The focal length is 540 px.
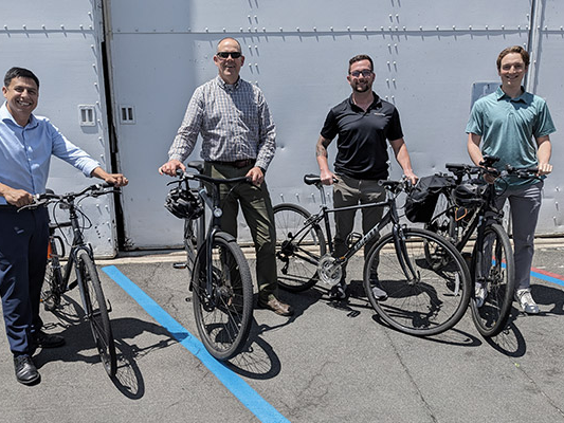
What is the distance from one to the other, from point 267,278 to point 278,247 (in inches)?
28.1

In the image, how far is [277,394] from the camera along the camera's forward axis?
329cm

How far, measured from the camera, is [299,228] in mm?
4743

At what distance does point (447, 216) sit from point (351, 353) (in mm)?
1763

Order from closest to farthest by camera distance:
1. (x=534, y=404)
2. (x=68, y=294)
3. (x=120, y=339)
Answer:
(x=534, y=404)
(x=120, y=339)
(x=68, y=294)

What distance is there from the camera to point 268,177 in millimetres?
5861

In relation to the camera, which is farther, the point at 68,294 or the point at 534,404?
the point at 68,294

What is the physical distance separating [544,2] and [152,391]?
5519 millimetres

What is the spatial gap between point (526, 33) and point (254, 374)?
473cm

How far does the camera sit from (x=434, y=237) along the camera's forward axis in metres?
3.74

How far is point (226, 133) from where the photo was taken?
4035 millimetres

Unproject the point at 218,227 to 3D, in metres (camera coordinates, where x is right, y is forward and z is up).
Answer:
(-0.44, 3.68, -0.11)

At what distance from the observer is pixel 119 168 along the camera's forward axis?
5.71 meters

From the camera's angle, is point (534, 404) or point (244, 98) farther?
point (244, 98)

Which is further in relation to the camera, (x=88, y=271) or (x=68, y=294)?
(x=68, y=294)

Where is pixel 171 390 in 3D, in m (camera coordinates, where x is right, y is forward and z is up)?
(-0.68, 3.31, -1.11)

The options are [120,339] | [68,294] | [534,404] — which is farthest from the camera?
[68,294]

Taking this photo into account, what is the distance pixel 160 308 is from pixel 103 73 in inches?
97.9

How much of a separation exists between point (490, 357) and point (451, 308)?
2.14 ft

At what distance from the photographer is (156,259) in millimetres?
5713

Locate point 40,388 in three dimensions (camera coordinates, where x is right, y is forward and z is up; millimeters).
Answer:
(-1500, 3316, -1102)

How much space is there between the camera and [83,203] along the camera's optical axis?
5.62 meters

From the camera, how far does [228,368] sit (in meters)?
3.57
